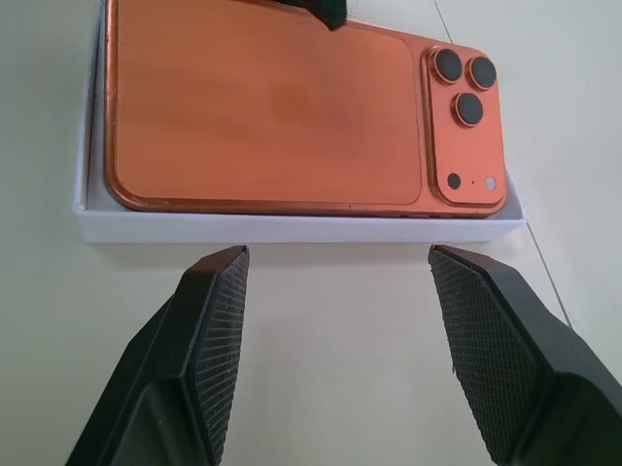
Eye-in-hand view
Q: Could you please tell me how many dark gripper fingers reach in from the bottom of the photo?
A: There are two dark gripper fingers.
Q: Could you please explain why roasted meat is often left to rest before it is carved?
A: Resting helps the meat keep more of its juices when it is cut.
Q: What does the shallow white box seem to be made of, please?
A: Probably cardboard
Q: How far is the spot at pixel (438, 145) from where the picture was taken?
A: Roughly 17.0 centimeters.
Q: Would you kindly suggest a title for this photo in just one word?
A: Smartphone
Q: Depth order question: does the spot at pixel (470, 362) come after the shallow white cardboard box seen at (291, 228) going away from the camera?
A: No.
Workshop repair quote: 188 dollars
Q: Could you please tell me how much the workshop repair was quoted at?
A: 188 dollars
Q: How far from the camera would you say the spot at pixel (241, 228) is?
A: Roughly 13.4 centimeters.
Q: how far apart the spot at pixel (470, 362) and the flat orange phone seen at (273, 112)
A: Roughly 10.3 centimeters.
